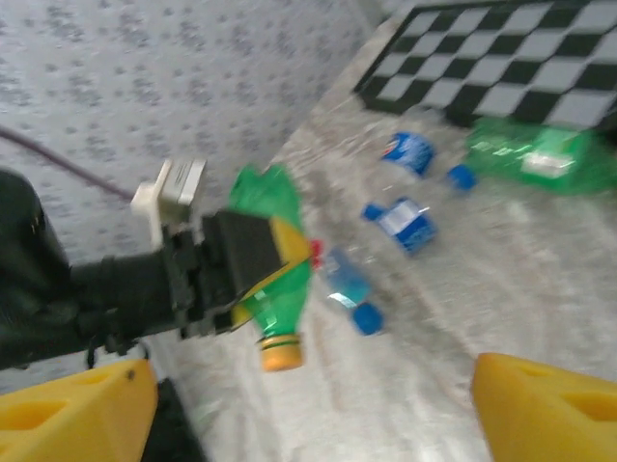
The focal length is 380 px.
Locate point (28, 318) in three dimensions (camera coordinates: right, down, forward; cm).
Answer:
(-14.9, 4.7, 19.9)

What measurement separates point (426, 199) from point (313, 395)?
0.270 metres

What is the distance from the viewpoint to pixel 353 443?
37.7cm

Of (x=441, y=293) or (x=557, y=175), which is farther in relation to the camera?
(x=441, y=293)

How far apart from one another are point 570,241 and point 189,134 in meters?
0.580

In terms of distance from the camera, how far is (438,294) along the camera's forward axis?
399mm

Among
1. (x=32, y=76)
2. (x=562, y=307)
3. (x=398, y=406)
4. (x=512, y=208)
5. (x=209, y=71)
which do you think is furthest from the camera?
(x=209, y=71)

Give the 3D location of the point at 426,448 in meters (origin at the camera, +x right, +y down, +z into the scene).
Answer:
(0.107, 0.197, 0.338)

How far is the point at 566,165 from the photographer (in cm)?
33.3

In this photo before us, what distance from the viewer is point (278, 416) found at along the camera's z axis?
1.449 ft

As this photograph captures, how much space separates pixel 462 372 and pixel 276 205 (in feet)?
0.771

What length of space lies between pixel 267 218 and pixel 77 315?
0.421ft

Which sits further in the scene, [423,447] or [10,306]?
[423,447]

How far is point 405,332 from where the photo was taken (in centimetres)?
40.1

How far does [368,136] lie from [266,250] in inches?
15.47

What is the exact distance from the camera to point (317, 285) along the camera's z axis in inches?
19.76

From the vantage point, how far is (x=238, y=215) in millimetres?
250

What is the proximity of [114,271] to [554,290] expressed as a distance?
361 millimetres

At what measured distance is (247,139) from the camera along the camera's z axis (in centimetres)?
72.7

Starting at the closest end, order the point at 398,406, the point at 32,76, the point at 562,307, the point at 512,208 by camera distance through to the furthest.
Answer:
the point at 562,307, the point at 398,406, the point at 512,208, the point at 32,76

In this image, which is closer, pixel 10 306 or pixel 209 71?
pixel 10 306

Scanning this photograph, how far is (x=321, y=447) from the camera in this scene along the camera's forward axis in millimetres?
394

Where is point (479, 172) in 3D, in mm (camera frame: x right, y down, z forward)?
(185, -64, 407)
